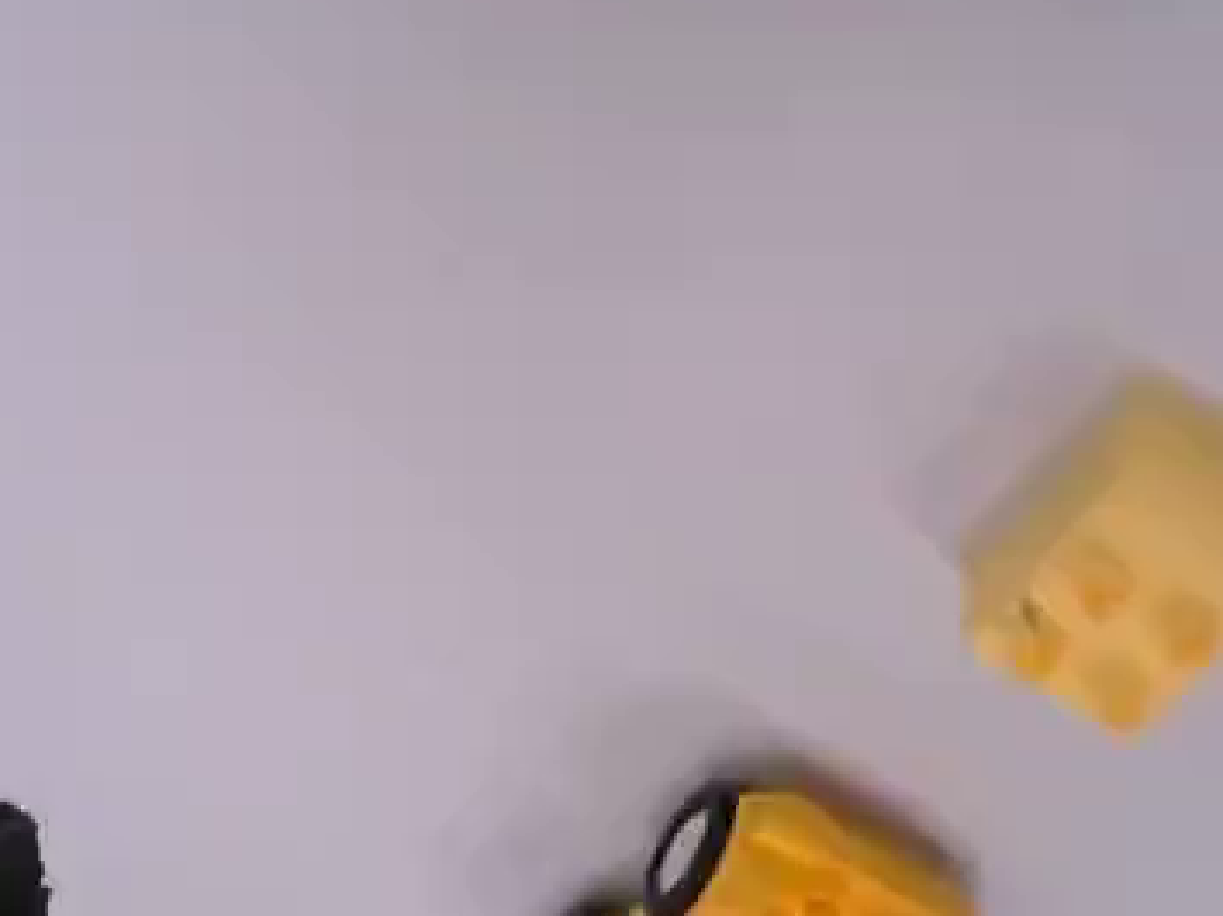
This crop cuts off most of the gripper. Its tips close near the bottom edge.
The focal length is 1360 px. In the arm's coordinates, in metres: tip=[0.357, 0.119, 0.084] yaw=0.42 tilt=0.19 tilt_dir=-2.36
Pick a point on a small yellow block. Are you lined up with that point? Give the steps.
Small yellow block: at (1162, 534)
Where the gripper would land: (845, 216)
Gap right in the picture ≈ 0.048 m
Gap up in the picture ≈ -0.037 m
Picture right, in the arm's axes = (cos(yaw), sin(yaw)) = (cos(0.42), sin(0.42)) = (0.913, 0.408)
Picture up, in the arm's axes = (-sin(yaw), cos(yaw)) = (-0.408, 0.913)
Move = gap right × picture right + gap up × picture up = 0.048 × (0.913, 0.408) + (-0.037) × (-0.408, 0.913) = (0.059, -0.014) m
Goal = tip + move = (0.357, 0.119) + (0.059, -0.014) = (0.416, 0.105) m
Length of the move = √(0.059² + (-0.014)²) = 0.061 m
Lined up (within 0.02 m)? 0.061 ≥ 0.02, so no
